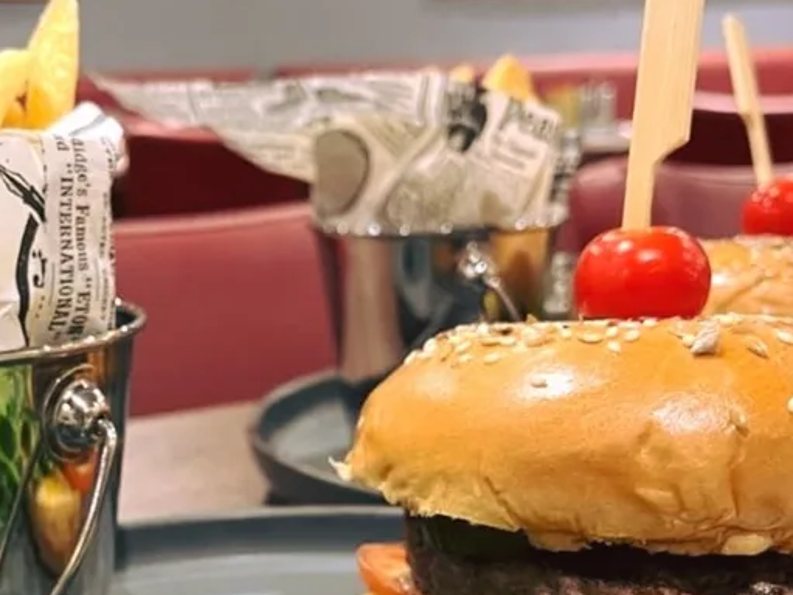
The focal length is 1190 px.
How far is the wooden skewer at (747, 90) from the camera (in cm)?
34.2
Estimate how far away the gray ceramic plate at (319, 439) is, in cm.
41.5
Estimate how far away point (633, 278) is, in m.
0.237
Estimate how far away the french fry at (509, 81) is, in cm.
44.9
